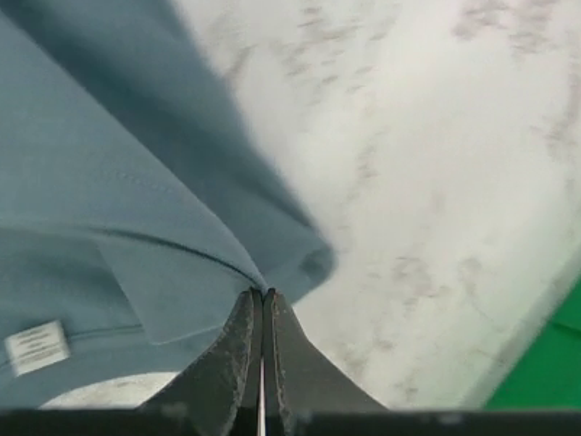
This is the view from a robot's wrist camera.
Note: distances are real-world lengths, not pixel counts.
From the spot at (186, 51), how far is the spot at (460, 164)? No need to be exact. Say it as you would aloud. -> eight inches
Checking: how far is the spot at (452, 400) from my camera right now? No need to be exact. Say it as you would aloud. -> fifteen inches
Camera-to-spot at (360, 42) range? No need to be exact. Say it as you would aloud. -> thirteen inches
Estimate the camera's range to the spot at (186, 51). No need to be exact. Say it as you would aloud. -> eleven inches
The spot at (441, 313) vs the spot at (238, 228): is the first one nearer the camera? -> no
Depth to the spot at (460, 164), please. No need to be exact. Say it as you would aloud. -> fifteen inches
